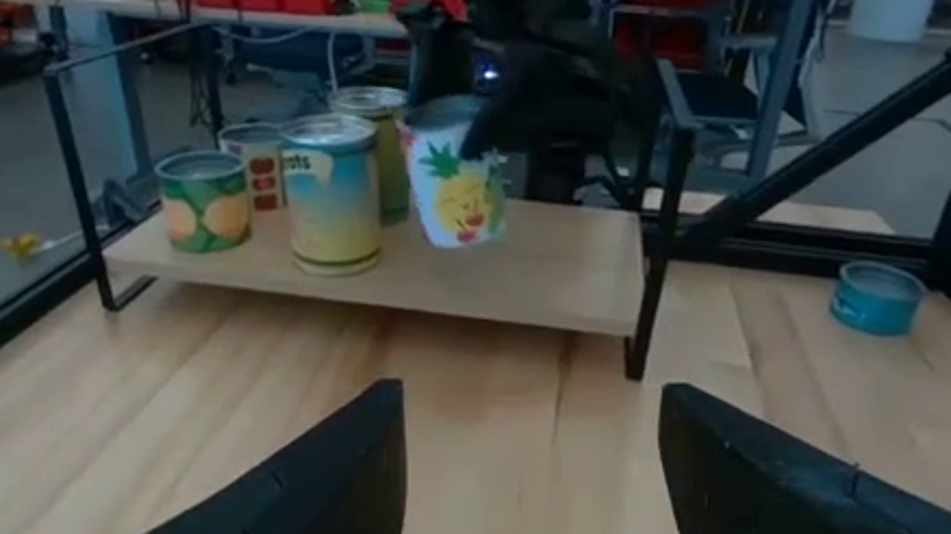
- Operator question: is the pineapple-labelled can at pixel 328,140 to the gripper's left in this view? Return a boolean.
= true
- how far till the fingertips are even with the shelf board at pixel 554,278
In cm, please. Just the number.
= 39.9
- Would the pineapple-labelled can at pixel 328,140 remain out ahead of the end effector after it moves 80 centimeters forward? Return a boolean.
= false
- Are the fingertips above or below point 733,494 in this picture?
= above
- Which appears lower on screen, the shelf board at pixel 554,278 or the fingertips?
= the fingertips
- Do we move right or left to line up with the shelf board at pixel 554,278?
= right
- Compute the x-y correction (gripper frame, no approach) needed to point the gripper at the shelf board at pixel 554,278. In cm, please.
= right: 4.0, then down: 10.7
